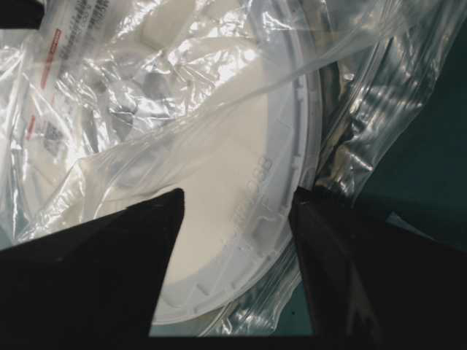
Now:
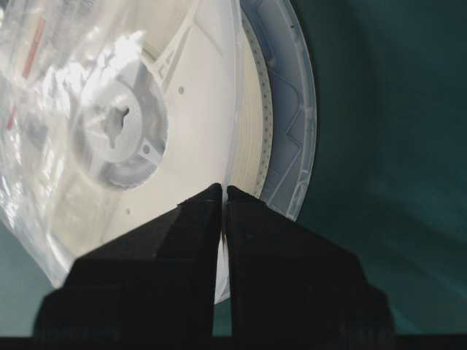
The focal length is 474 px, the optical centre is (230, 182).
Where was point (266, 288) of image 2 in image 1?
on the gripper
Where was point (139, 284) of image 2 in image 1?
on the gripper
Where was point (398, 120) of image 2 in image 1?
out of view
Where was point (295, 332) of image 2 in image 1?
on the gripper
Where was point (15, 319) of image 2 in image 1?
out of view
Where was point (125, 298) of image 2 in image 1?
on the gripper
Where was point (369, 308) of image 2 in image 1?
on the gripper
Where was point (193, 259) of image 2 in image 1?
on the gripper
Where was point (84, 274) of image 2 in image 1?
on the gripper
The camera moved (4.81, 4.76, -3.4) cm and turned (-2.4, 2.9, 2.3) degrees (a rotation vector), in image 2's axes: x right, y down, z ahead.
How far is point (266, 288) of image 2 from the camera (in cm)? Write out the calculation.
Match in image 1: it moves with the camera, so can't triangulate
Depth: about 7.8 cm
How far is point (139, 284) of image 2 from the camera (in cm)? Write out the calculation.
Match in image 1: it moves with the camera, so can't triangulate
Depth: about 8.0 cm
